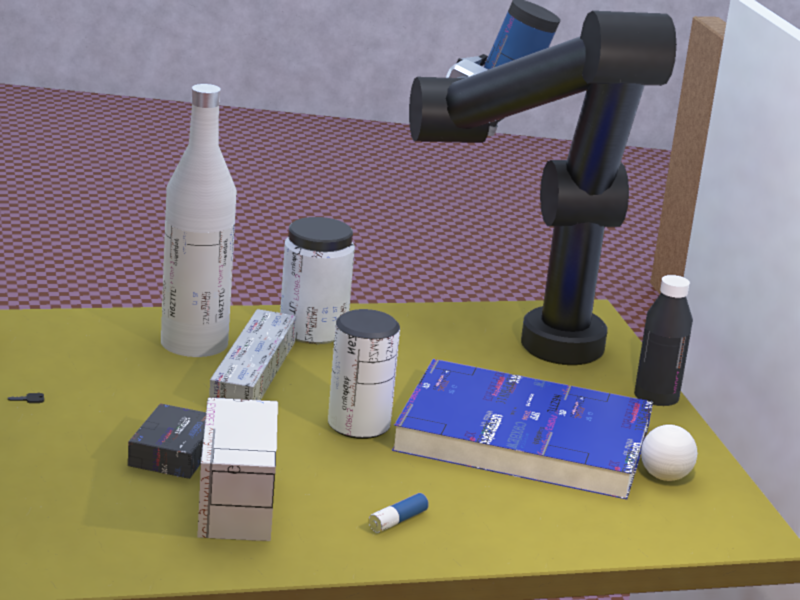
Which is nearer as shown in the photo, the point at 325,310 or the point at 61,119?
the point at 325,310

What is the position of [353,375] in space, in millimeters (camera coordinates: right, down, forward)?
(-47, 77, 1800)

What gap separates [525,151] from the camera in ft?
16.727

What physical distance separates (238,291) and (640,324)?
3.033 ft

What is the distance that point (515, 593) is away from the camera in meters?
1.633

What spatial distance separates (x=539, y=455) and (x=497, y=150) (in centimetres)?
336.3

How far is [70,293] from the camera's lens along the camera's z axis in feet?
12.906

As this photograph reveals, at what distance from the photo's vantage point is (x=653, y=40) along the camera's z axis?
182.3 centimetres

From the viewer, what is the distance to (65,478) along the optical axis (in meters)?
1.708

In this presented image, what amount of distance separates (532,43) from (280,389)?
0.634 meters

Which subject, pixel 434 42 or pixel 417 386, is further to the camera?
pixel 434 42

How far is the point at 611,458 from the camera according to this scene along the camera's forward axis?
1.780 metres

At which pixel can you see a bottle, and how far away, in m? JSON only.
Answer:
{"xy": [199, 238], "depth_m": 1.914}

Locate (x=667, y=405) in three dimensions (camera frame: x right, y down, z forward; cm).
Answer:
(29.8, 11.7, 196.6)

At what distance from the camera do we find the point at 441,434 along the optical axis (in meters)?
1.794

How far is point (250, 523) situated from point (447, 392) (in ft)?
1.092

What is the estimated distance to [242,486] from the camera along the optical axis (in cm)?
161.2

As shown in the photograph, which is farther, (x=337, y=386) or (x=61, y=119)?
(x=61, y=119)
